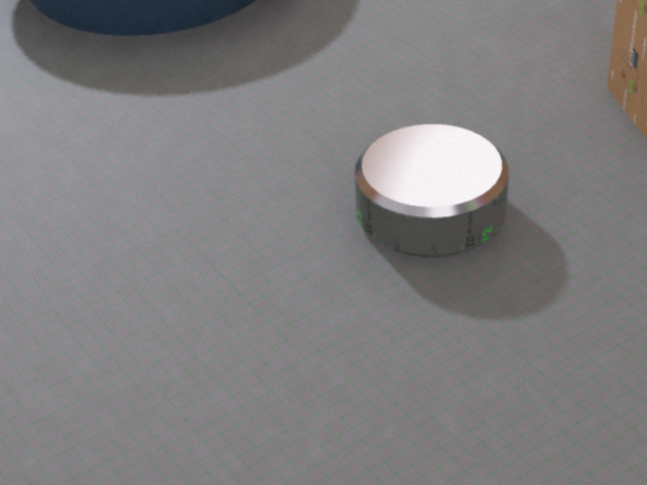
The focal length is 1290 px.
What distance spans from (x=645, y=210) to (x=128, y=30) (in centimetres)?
38.3

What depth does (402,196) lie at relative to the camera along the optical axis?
2.277 feet

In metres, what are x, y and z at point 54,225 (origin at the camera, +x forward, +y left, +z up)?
(0.745, 0.156, 0.010)

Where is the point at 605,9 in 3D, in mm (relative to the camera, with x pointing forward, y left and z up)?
(904, -196, 162)

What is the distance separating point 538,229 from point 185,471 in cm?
25.0

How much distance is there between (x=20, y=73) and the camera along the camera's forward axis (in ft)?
2.88

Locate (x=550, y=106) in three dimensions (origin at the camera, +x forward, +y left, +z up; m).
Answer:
(0.815, -0.143, 0.085)

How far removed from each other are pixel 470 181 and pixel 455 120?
0.12 m

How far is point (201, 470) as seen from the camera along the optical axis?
23.53 inches

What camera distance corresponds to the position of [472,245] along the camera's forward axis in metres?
0.70

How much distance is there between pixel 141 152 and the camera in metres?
0.80

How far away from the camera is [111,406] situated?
0.63 m

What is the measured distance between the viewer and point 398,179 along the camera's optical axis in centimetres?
70.6

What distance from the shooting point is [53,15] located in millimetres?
917

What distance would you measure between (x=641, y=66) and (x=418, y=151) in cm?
15.2

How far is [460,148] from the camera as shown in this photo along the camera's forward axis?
72.5 cm
